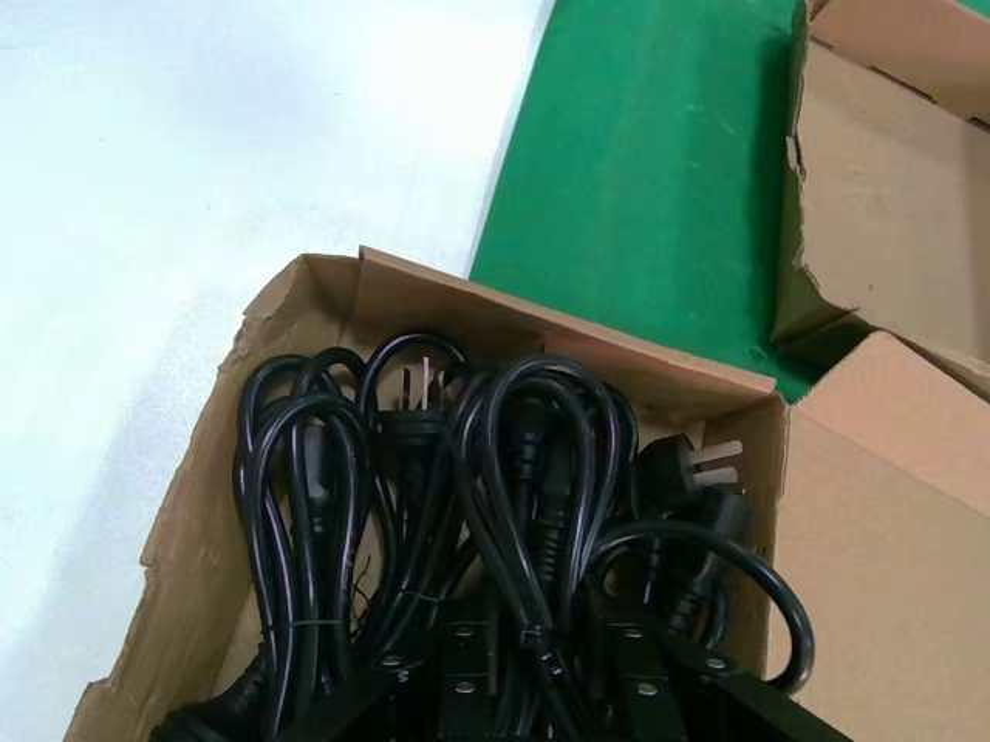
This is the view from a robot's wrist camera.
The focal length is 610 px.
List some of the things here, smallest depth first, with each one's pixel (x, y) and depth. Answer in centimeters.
- brown cardboard box: [194, 626]; 20.6 cm
- brown cardboard box: [884, 521]; 26.9 cm
- brown cardboard box: [887, 220]; 37.9 cm

